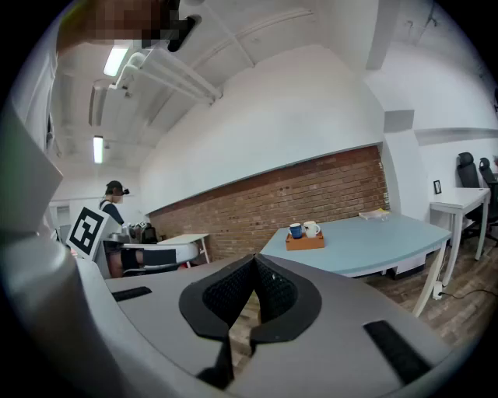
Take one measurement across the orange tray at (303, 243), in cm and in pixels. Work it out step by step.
Actual size ≈ 23.3 cm
Opposite edges: (285, 243), (323, 239)
Apparent size = √((323 - 285)² + (243 - 239)²) = 38 px
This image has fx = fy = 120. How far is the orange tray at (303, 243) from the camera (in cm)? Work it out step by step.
Distance from the camera = focal length · actual size / apparent size = 120 · 23.3 / 38 = 73.6 cm
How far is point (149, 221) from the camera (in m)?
3.144
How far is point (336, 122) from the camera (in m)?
0.853
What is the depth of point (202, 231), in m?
1.880
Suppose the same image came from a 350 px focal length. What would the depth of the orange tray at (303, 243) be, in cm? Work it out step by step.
Distance from the camera = focal length · actual size / apparent size = 350 · 23.3 / 38 = 214.6 cm
